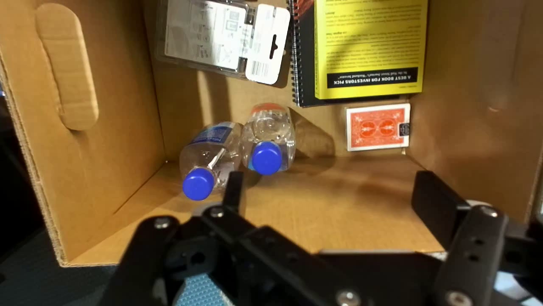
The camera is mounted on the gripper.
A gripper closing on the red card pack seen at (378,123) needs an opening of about 0.065 m.
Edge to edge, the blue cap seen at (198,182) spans 0.030 m.
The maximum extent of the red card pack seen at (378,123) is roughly 0.091 m.
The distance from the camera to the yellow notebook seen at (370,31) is 0.401 m.
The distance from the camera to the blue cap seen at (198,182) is 0.320 m.
